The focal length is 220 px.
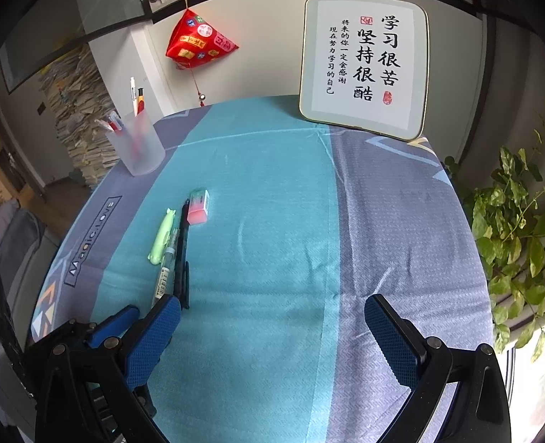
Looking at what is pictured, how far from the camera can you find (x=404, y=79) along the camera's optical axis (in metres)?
0.22

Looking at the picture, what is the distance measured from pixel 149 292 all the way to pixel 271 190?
16.3cm

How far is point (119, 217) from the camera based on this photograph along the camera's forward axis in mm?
257

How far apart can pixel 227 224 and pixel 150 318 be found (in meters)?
0.14

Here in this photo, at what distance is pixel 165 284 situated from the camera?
0.17 m

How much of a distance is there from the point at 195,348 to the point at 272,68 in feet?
2.23

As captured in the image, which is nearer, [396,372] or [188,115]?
[396,372]

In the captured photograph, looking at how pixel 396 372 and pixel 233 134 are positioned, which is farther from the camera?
pixel 233 134

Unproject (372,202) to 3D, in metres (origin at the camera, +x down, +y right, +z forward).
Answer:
(-0.019, 0.099, 0.202)

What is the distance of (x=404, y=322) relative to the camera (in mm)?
74

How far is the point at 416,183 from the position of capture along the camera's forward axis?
0.21 m

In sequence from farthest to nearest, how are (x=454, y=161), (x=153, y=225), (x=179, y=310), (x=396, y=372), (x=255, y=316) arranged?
1. (x=454, y=161)
2. (x=153, y=225)
3. (x=255, y=316)
4. (x=179, y=310)
5. (x=396, y=372)

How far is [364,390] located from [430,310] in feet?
0.25

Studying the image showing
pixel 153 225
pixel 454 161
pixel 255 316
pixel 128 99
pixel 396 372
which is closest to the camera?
pixel 396 372

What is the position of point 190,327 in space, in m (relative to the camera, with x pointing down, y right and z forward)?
(0.084, -0.066, 0.152)

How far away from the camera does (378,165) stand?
23.5 cm

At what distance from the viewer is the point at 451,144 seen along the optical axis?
571 millimetres

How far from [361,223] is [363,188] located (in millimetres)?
48

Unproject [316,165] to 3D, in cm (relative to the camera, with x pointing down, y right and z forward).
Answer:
(-6.5, 5.2, 24.9)

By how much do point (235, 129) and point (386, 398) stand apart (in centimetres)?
39.0

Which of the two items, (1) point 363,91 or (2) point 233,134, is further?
(2) point 233,134

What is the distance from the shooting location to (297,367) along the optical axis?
12.5 cm

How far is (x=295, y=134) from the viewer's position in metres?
0.30
